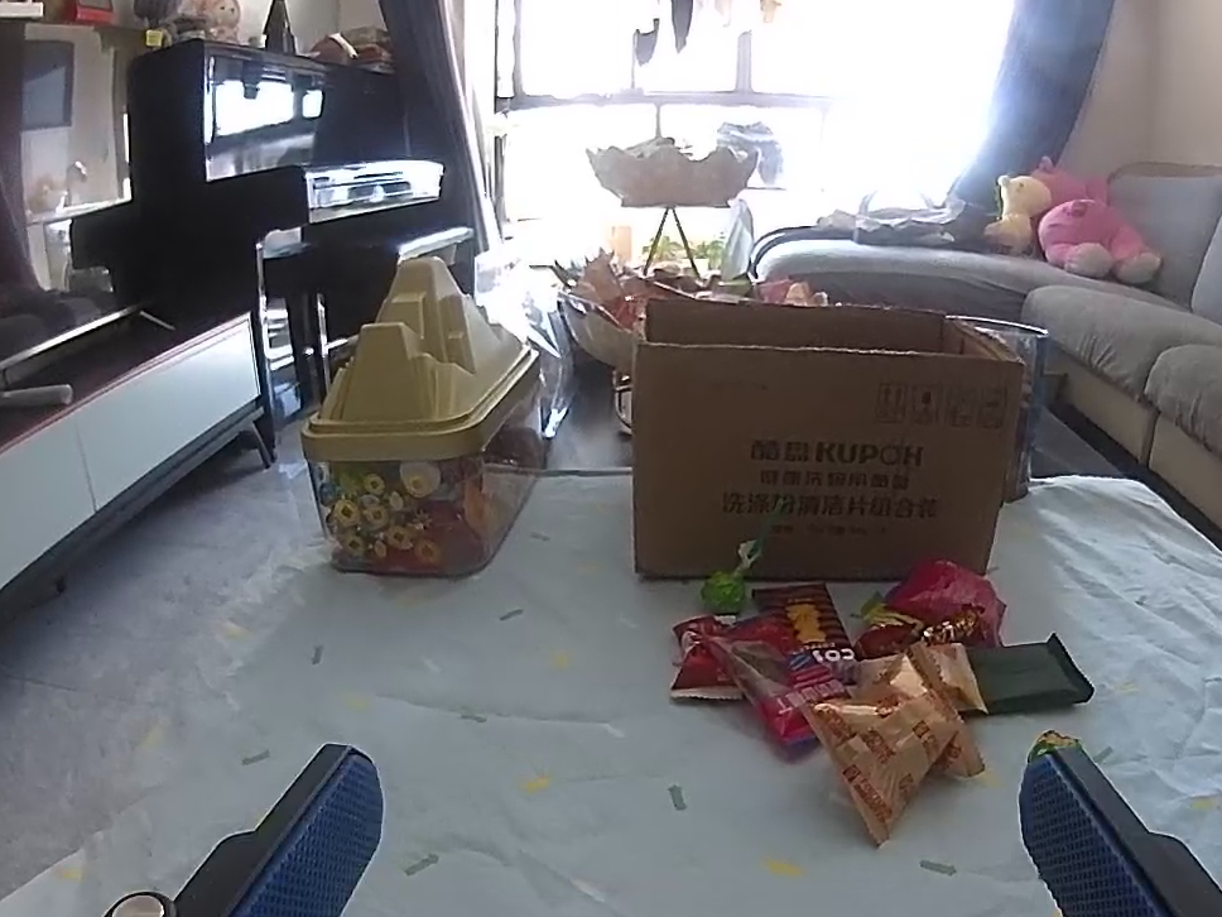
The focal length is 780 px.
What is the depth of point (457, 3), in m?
2.335
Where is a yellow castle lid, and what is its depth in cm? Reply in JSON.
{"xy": [426, 380], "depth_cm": 45.1}
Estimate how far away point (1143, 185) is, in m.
2.310
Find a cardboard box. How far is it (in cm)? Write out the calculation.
Location: (881, 421)
Edges: (634, 436), (1014, 443)
Span in pixels = √((1014 - 634)² + (443 - 436)²) = 380 px
True span ≈ 23.1 cm
Depth = focal length × true span / span in pixels = 780 × 23.1 / 380 = 47.4 cm
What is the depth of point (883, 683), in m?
0.342
